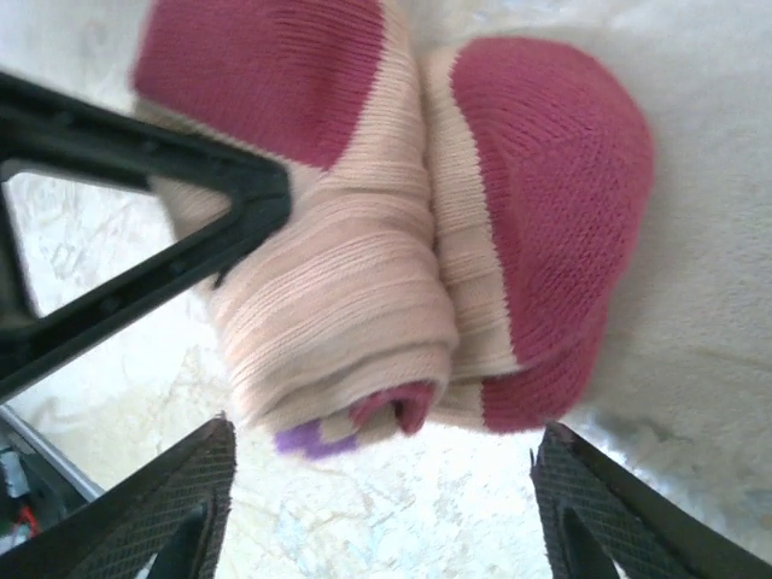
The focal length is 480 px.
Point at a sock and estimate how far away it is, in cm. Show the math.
Location: (539, 157)
Edges: (437, 236), (637, 230)
Apparent size = sqrt((637 - 437)^2 + (236 - 230)^2) = 200 px
Real size ≈ 4.1 cm
Distance = focal length * real size / apparent size = 480 * 4.1 / 200 = 9.8 cm
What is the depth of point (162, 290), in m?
0.096
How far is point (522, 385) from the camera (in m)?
0.102
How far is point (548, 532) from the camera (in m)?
0.088
